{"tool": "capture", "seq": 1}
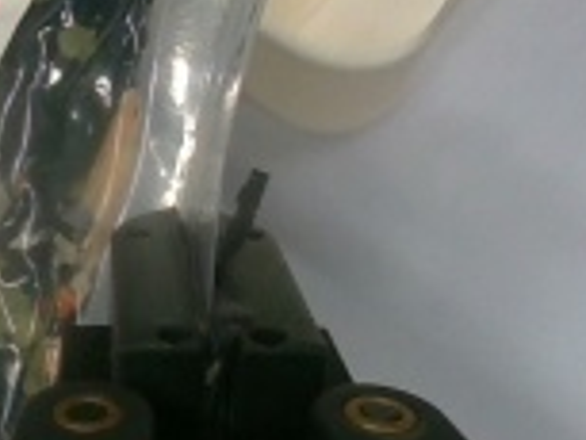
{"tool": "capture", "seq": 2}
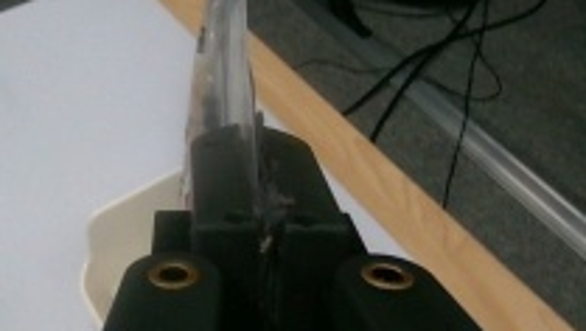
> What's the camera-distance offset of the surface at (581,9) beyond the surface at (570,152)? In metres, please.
0.333 m
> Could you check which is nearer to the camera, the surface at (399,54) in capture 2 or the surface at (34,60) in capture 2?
The surface at (34,60) in capture 2
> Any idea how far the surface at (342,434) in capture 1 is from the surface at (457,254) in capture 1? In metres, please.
0.161 m
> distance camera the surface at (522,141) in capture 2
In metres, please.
1.440 m
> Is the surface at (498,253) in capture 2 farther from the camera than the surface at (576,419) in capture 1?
Yes
